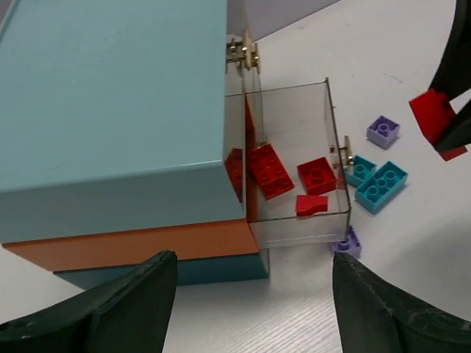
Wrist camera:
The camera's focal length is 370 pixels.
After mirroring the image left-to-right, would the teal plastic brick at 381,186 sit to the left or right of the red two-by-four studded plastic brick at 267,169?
left

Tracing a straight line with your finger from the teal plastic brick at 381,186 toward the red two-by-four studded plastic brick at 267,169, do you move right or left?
left

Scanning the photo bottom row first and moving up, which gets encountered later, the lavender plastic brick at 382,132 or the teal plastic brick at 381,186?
the lavender plastic brick

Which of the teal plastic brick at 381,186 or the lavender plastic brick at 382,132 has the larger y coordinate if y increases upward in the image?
the lavender plastic brick

